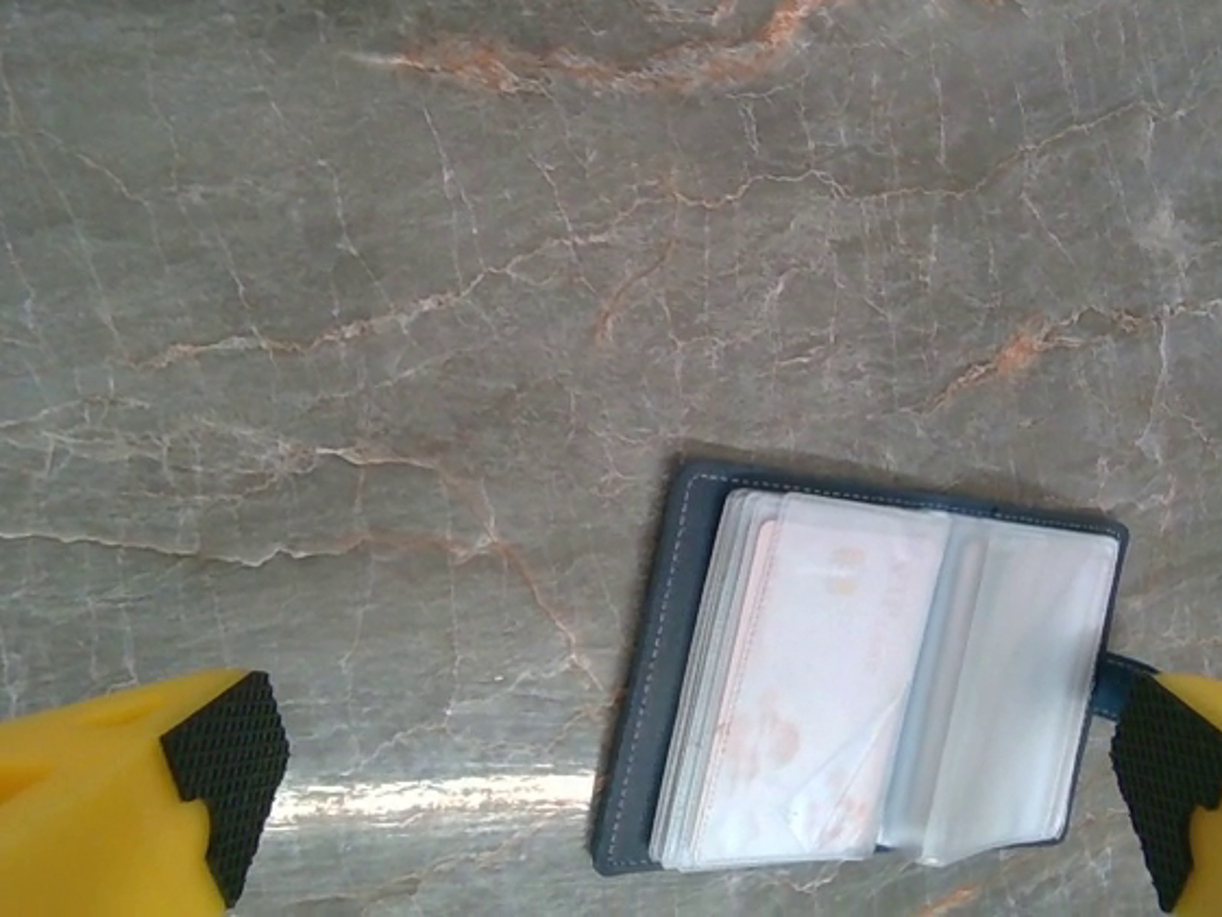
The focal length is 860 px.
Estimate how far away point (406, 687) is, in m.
0.19
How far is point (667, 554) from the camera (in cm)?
20.3
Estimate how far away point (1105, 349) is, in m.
0.26
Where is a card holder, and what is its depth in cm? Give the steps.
Position in the image: (676, 661)
Edges: (833, 852), (890, 488)
Apparent size = √((890 - 833)² + (852 - 488)²) = 368 px
Real size ≈ 9.7 cm
Depth = focal length × real size / apparent size = 860 × 9.7 / 368 = 22.7 cm
